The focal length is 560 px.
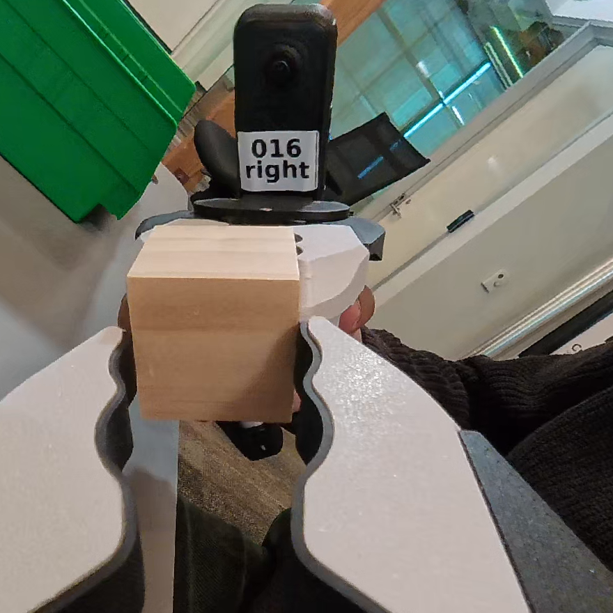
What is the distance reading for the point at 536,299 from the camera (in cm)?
340.6

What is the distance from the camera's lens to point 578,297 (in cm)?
313.5

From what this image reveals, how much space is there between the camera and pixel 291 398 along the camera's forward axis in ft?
0.44

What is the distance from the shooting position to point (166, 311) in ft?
0.40

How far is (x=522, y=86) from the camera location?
402.3cm

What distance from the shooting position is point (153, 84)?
527 millimetres

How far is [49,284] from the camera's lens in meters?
0.31
